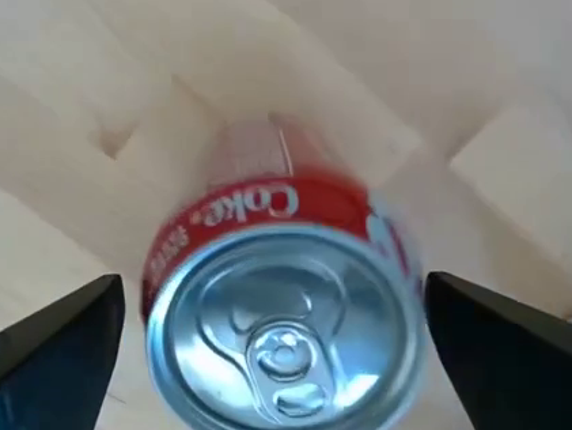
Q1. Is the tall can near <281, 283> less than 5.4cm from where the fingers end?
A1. Yes.

